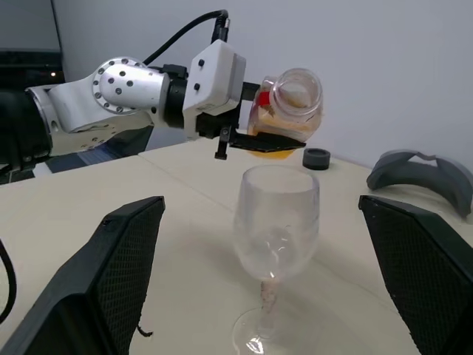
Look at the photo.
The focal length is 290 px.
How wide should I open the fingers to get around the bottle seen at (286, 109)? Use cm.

It's about 5.5 cm across.

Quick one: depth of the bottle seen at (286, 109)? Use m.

Its depth is about 0.231 m.

